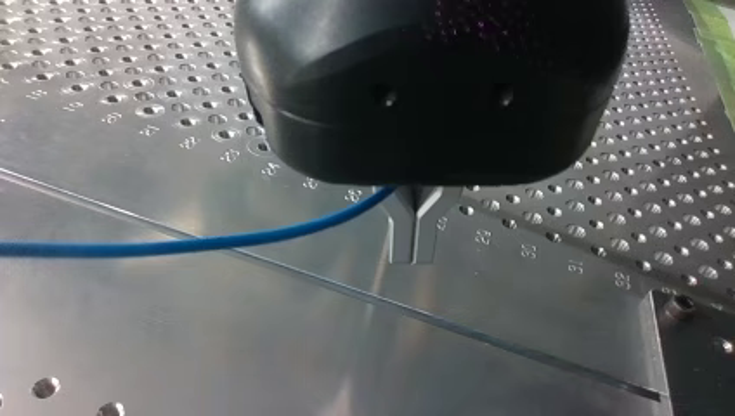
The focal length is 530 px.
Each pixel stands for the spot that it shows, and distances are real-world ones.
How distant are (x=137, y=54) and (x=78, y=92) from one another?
0.171 feet

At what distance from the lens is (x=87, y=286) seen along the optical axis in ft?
0.567

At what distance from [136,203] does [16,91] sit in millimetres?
105

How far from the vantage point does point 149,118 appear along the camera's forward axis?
0.828ft

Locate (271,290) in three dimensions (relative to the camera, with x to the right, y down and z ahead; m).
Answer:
(-0.036, 0.023, 0.185)

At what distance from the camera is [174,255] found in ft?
0.622

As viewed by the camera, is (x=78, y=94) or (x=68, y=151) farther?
(x=78, y=94)

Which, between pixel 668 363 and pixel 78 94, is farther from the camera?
pixel 78 94

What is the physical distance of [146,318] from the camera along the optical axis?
0.167 m

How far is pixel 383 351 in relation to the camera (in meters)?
0.174

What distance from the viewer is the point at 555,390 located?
17.4cm

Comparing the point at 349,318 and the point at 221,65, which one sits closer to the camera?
the point at 349,318

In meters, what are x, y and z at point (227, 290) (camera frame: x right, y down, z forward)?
(-0.050, 0.023, 0.182)

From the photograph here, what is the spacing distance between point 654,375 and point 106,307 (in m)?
0.186

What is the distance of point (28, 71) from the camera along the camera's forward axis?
10.43 inches

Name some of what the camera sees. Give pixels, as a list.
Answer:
- blue cable [172,247]

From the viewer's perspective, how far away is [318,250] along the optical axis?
0.204 metres

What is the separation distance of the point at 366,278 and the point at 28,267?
0.114m
